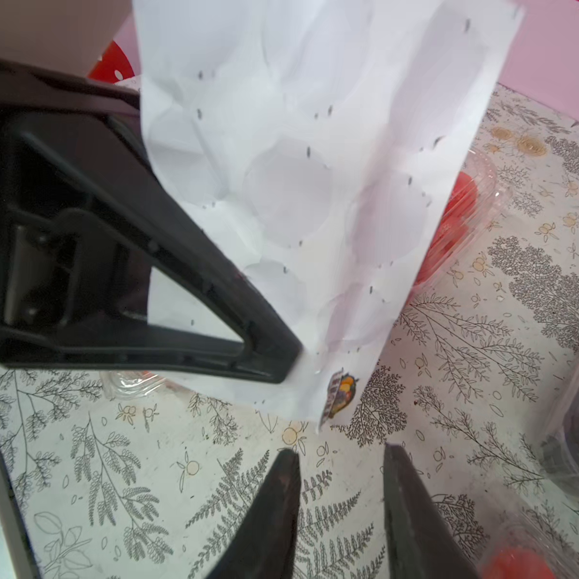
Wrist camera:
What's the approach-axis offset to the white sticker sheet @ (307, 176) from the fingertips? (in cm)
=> about 1.3 centimeters
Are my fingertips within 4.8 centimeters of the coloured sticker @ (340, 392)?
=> yep
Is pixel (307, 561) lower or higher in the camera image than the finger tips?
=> lower
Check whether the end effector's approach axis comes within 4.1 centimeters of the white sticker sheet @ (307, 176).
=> nope
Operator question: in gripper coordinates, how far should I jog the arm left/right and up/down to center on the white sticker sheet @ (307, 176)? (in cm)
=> 0.8 centimeters to the left, 7.5 centimeters up
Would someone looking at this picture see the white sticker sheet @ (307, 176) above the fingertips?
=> yep
